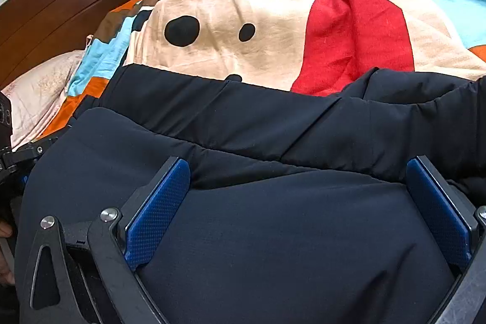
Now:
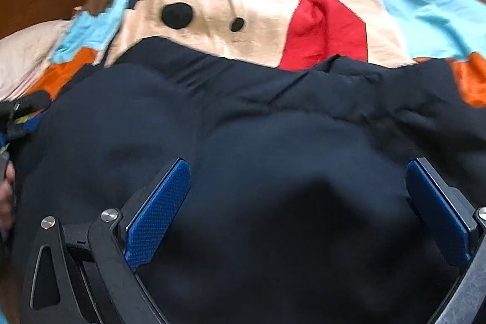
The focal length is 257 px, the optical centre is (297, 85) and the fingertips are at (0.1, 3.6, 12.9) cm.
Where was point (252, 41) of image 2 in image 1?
[265, 50]
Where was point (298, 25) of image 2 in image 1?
[319, 23]
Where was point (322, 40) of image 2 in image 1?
[350, 38]
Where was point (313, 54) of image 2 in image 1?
[340, 58]
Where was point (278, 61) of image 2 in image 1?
[297, 73]
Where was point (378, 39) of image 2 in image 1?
[421, 27]
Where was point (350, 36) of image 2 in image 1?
[385, 27]
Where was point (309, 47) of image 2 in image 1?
[334, 50]
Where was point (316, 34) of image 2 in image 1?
[341, 31]
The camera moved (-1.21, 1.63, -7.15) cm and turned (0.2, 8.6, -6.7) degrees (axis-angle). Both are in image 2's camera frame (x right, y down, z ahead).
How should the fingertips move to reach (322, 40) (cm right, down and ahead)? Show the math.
In image 1: (350, 38)
Lens distortion: small
With the camera's turn undone = (350, 38) rotated by (-0.2, -8.6, 6.7) degrees = (316, 44)
Parallax in x = 316 - 322 = -6 px, too small to triangulate
Depth ≈ 33.0 cm
Right of the camera ≈ 3.3 cm
Down from the camera ≈ -5.9 cm
From the fingertips = (right, down, depth) - fingertips = (3.3, -5.9, 33.0) - (0.1, 3.6, 12.9) = (3.2, -9.5, 20.1) cm
Between the fingers? no
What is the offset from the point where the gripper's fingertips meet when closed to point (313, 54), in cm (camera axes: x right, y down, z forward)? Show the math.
In image 1: (340, 58)
Lens distortion: small
With the camera's turn undone = (340, 58) rotated by (-0.2, -8.6, 6.7) degrees = (304, 62)
Parallax in x = 304 - 313 = -9 px, too small to triangulate
Depth ≈ 31.9 cm
Right of the camera = (x - centre x) × depth / focal length = (313 - 297) × 31.9 / 257 = 2.0 cm
Down from the camera = (y - centre y) × depth / focal length = (54 - 85) × 31.9 / 257 = -3.8 cm
From the fingertips = (right, down, depth) - fingertips = (2.0, -3.8, 31.9) - (0.1, 3.6, 12.9) = (1.9, -7.4, 19.0) cm
Between the fingers? no
